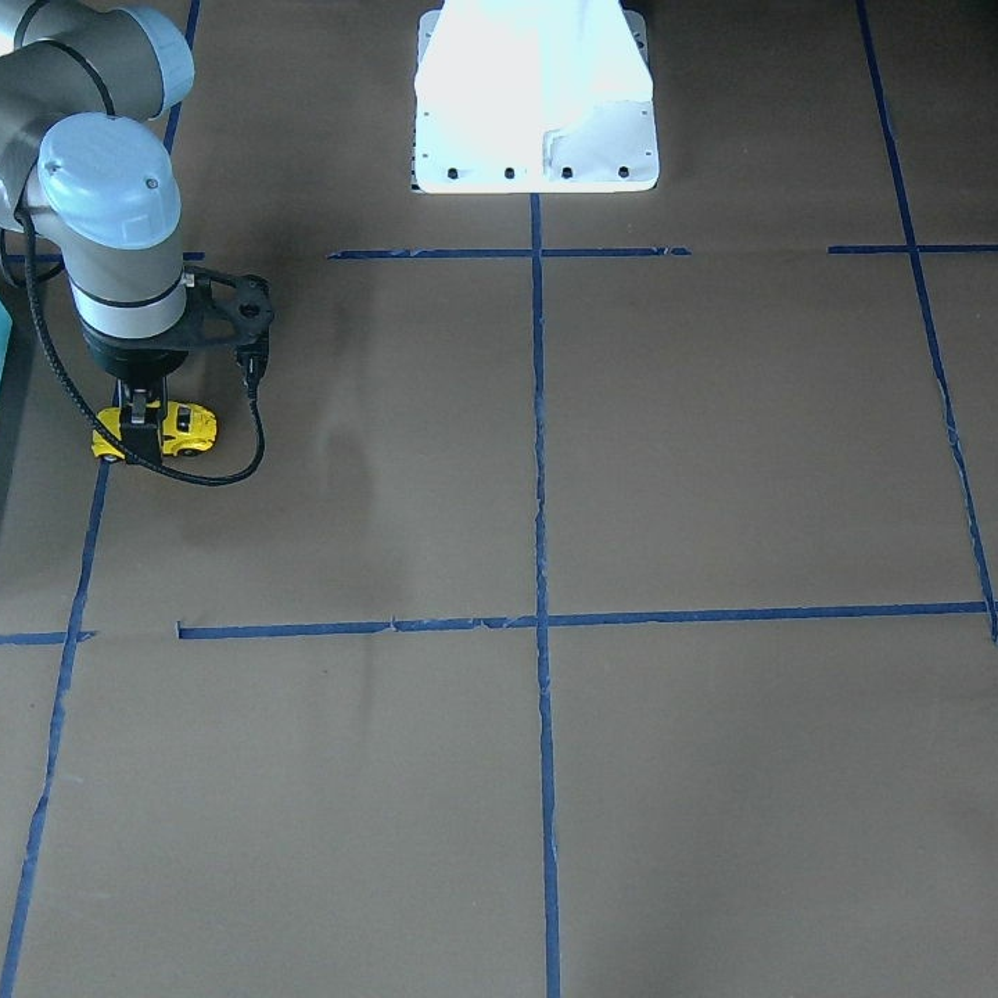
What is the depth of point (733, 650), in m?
0.832
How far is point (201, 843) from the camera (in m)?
0.751
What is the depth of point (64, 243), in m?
0.617
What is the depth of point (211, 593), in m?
0.831
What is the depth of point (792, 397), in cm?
93.8
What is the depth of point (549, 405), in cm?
92.0
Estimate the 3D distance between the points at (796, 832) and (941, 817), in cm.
12.1
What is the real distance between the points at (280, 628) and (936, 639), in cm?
57.0
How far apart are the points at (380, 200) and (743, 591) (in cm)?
56.4
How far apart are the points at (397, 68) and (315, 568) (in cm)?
60.5
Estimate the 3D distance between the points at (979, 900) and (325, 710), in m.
0.546
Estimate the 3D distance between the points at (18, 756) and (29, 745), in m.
0.011
